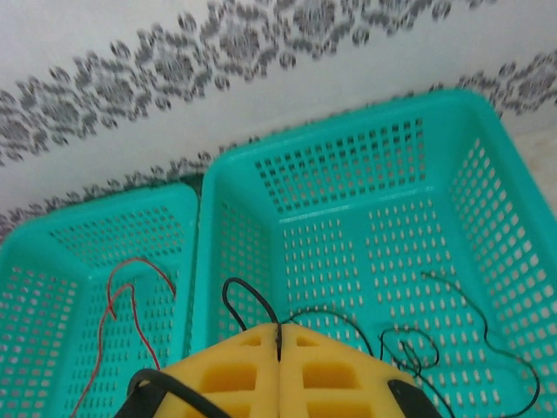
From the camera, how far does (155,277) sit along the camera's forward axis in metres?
0.43

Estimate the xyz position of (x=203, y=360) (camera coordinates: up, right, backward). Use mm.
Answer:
(-31, -16, -71)

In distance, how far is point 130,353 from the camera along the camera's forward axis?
15.28 inches

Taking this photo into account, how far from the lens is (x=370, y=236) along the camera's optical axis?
363mm

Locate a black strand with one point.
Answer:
[262, 299]

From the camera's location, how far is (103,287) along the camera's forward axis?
44.8cm

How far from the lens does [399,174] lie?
35.4 centimetres

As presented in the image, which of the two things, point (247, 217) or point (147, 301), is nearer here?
point (247, 217)

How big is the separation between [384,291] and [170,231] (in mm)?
241

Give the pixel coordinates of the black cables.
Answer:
[410,344]

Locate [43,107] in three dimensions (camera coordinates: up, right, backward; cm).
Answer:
(9.4, -20.9, -30.2)

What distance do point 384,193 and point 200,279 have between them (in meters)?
0.21

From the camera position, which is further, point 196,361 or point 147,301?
point 147,301

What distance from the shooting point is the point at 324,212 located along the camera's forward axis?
391mm

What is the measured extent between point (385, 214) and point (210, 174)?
0.622 ft

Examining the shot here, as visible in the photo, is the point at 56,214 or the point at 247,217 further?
the point at 56,214

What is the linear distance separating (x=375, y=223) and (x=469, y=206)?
94 millimetres

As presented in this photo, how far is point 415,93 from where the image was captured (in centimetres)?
31.4

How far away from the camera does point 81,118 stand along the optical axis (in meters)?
0.32
